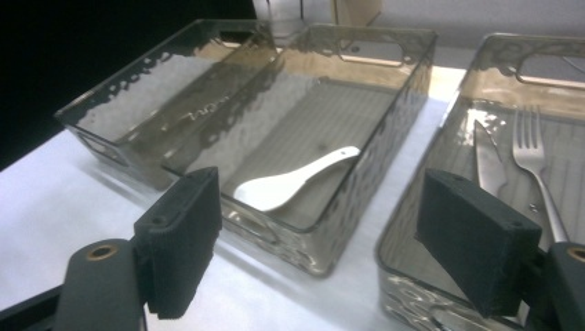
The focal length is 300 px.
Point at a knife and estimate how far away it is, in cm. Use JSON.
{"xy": [490, 166], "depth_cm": 26.2}
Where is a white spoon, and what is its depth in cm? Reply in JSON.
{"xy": [265, 193], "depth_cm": 28.1}
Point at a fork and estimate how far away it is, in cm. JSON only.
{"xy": [527, 148], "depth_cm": 27.6}
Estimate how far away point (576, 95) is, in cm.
27.8
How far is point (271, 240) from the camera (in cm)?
22.8
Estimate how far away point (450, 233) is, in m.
0.083
